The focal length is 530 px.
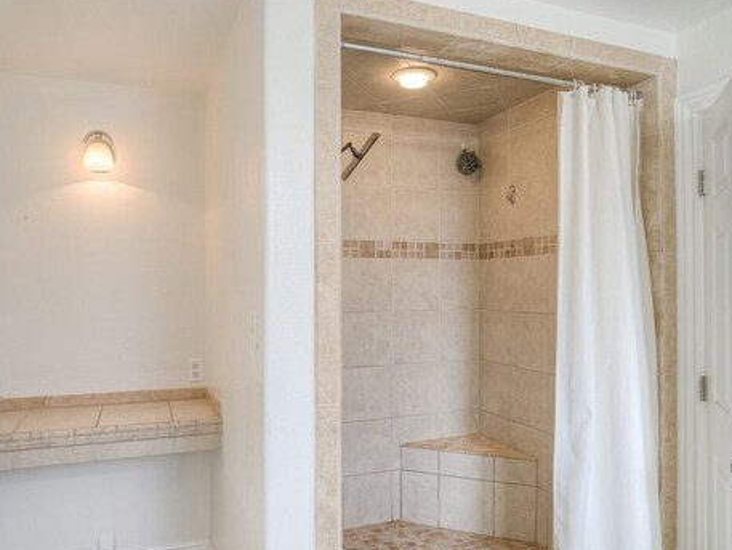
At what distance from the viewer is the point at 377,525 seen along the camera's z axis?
3030mm

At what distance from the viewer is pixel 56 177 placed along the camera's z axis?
8.51 feet

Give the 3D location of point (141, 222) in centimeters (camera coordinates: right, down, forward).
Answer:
(-116, -27, 273)

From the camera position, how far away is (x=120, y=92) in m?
2.71

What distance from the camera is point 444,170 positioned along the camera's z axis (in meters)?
3.32

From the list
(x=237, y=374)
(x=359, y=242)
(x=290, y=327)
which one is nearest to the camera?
(x=290, y=327)

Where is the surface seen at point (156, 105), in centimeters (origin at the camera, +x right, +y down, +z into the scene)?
(-109, -88, 277)

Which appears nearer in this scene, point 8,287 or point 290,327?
point 290,327

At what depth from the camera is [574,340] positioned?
78.9 inches

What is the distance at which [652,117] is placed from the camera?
2139mm

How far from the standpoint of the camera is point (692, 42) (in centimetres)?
212

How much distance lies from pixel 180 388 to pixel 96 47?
1642 millimetres

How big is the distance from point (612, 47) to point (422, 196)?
1388mm

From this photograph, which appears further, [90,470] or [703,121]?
[90,470]

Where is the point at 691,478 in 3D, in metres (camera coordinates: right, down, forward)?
(1.20, 0.75, 1.99)

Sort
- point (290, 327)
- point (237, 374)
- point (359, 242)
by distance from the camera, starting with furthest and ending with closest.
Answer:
point (359, 242) → point (237, 374) → point (290, 327)

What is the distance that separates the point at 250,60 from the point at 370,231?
59.1 inches

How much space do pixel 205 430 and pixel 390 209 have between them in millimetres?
1619

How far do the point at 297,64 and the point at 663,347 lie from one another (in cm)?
168

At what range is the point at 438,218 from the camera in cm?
330

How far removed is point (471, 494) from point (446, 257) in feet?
4.53

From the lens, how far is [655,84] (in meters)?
2.14

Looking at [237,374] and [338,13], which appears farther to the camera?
[237,374]
